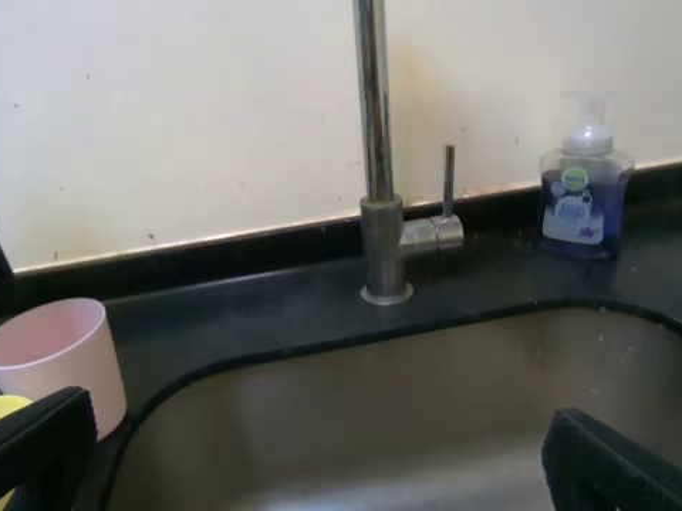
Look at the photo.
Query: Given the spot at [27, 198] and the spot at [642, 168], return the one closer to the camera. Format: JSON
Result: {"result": "spot at [27, 198]"}
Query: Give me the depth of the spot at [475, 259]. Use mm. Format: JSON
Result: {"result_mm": 506}
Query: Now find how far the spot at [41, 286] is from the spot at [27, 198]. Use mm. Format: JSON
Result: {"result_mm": 93}
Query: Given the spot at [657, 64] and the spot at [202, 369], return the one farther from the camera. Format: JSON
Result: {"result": "spot at [657, 64]"}
